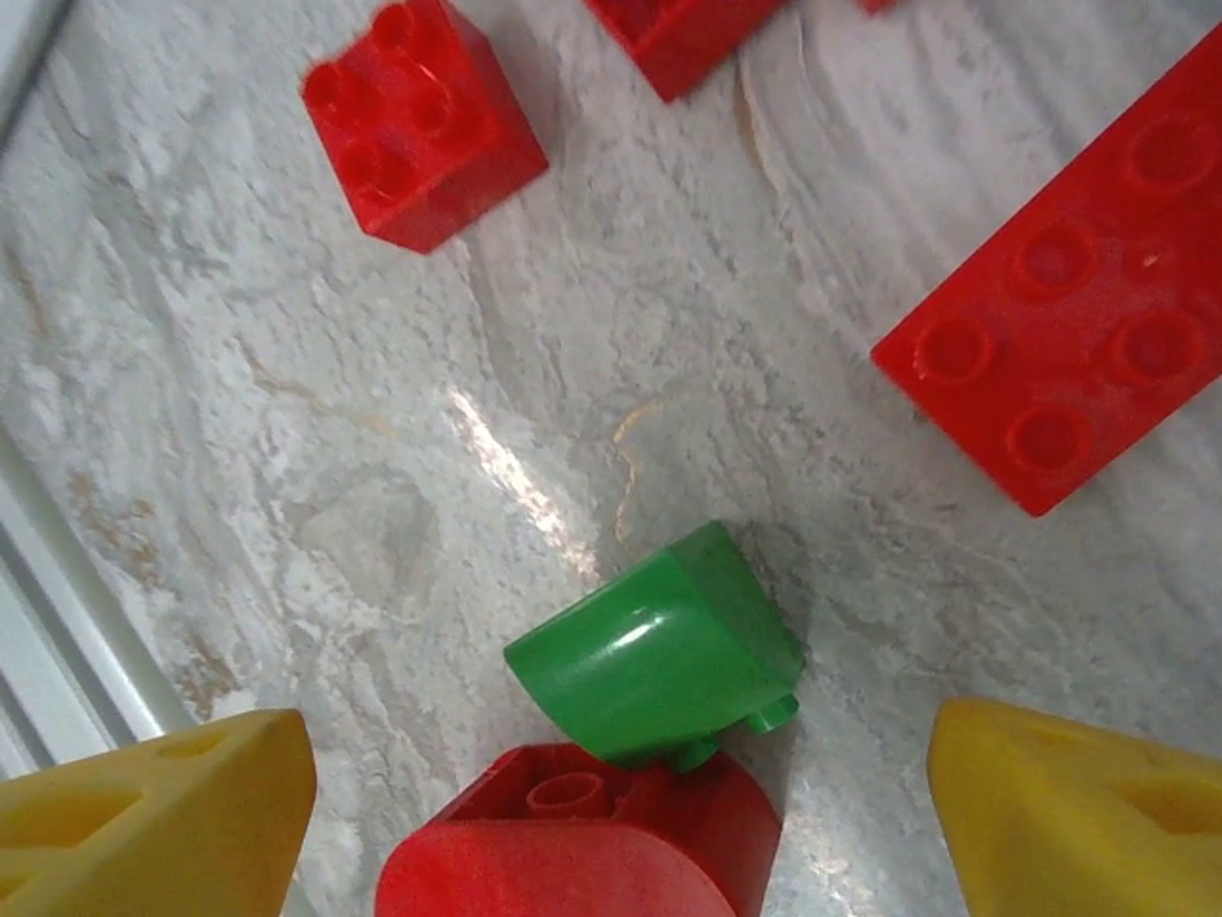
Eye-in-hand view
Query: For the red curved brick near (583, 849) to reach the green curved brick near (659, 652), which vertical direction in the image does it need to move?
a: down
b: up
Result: b
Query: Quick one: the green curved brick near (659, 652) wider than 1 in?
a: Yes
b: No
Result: a
